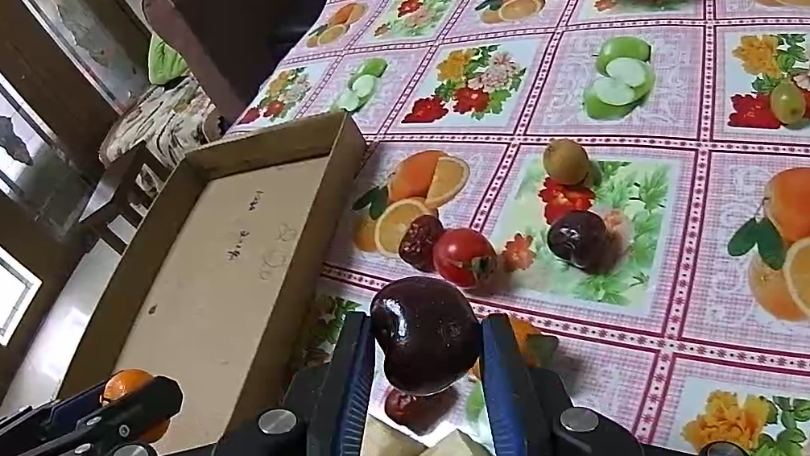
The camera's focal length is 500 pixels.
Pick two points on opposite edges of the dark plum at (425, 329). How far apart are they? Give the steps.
Real size ≈ 2.9 cm
Edge pixels: (409, 277), (445, 389)
Apparent size = √((445 - 409)² + (389 - 277)²) = 118 px
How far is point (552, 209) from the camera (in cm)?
27.1
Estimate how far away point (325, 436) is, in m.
0.071
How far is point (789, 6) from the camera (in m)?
0.271
